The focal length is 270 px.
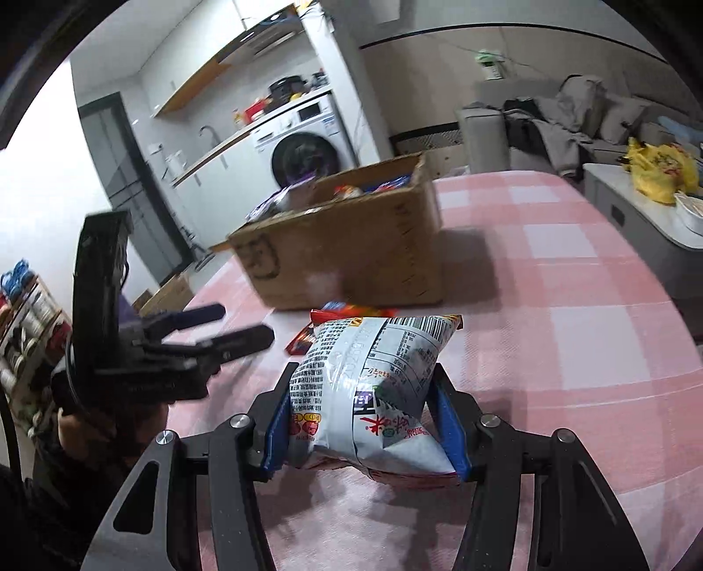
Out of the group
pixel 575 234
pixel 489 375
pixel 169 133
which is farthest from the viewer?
pixel 169 133

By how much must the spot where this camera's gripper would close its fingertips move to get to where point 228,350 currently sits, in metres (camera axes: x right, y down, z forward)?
(-0.097, -0.003, 0.042)

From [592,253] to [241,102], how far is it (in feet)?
10.159

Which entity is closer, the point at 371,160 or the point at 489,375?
the point at 489,375

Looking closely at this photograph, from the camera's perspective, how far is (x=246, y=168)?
202.4cm

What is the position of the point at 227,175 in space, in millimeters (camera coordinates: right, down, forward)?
(-1303, -1219, 2114)

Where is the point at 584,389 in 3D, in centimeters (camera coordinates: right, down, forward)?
(16.8, 6.6, 14.7)

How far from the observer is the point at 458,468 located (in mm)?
66

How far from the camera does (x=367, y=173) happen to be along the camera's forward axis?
36.4cm

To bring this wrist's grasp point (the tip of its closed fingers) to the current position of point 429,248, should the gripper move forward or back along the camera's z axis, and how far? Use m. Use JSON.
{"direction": "forward", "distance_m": 0.099}

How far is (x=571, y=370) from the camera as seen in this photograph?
164mm

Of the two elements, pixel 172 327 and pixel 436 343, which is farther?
pixel 172 327

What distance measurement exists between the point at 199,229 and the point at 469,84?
3167 millimetres

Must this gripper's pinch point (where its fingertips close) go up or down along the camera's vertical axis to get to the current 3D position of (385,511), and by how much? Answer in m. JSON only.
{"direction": "down", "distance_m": 0.100}

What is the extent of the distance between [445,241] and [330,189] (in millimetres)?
195

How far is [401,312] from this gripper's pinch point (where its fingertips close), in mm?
154

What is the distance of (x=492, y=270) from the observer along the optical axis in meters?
0.282

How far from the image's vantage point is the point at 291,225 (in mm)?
251

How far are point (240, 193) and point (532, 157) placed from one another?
2395 millimetres

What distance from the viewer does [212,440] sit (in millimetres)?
63

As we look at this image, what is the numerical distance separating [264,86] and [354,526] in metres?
2.991

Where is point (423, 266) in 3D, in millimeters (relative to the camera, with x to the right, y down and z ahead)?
(54, -33, 241)

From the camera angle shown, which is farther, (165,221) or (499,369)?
(165,221)

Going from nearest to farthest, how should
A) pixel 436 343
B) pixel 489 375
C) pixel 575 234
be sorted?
pixel 436 343 < pixel 489 375 < pixel 575 234

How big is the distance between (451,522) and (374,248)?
0.228m

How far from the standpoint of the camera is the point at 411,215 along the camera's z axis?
8.21 inches

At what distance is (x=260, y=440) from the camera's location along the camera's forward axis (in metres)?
0.068
